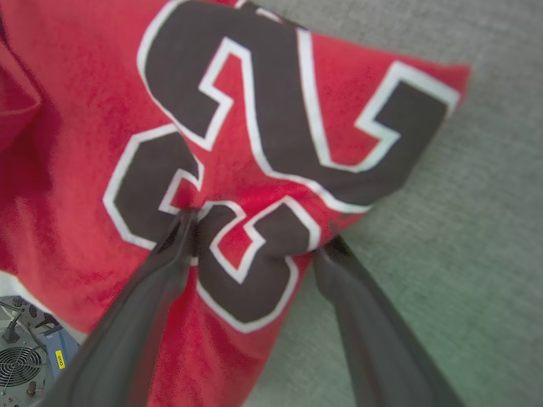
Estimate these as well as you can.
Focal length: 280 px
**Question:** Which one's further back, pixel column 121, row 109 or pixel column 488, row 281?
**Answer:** pixel column 121, row 109

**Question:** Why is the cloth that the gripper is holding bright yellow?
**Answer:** It isn't yellow; it's red.

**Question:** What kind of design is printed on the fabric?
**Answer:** Bold dark shapes with white outlines

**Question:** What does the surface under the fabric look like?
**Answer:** It is a plain, greyish surface with a slightly greenish tint in places.

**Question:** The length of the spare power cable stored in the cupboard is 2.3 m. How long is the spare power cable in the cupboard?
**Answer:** The spare power cable is 2.3 m long.

